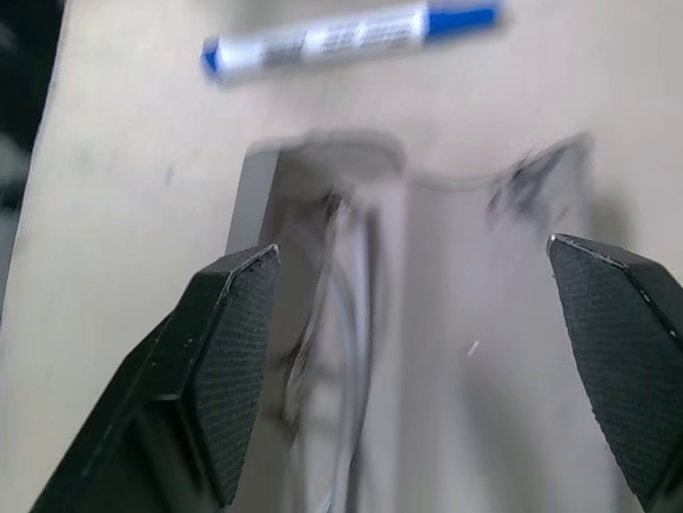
[INFO] the blue-capped marker @ (230, 59) depth (from camera): 0.195 metres
[INFO] the blue-capped marker @ (230, 59) major axis length: 0.126 metres
